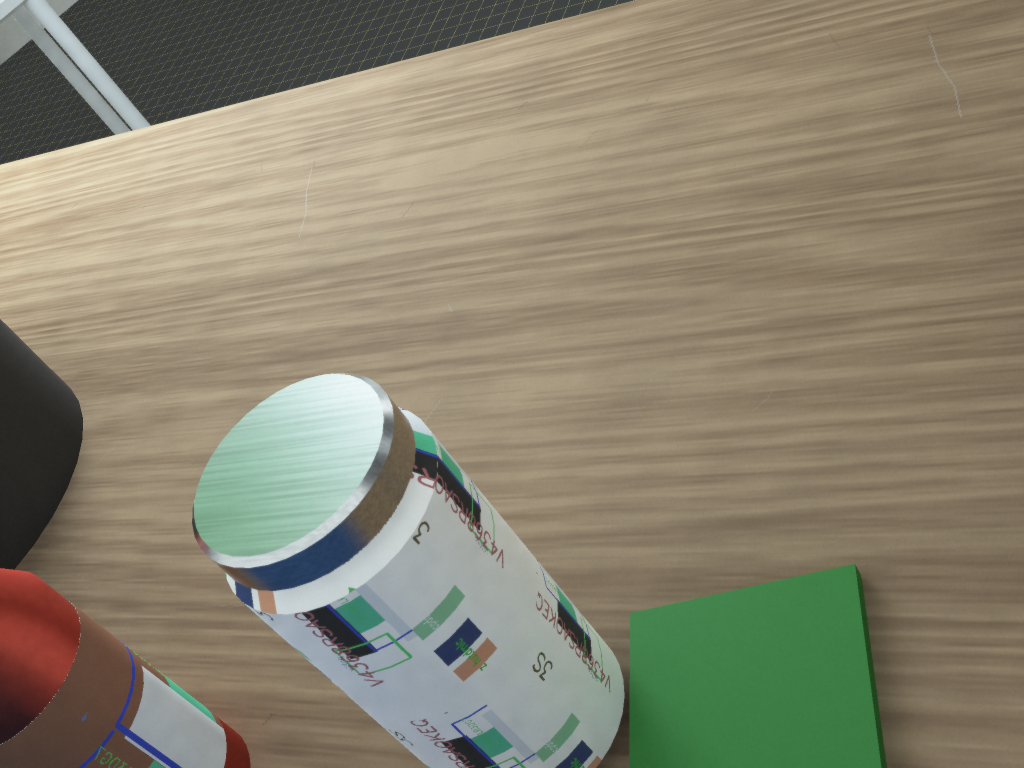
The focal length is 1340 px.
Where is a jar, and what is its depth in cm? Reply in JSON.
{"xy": [404, 582], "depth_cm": 34.5}
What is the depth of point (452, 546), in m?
0.35
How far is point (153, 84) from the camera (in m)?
2.77
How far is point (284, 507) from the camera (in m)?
0.34
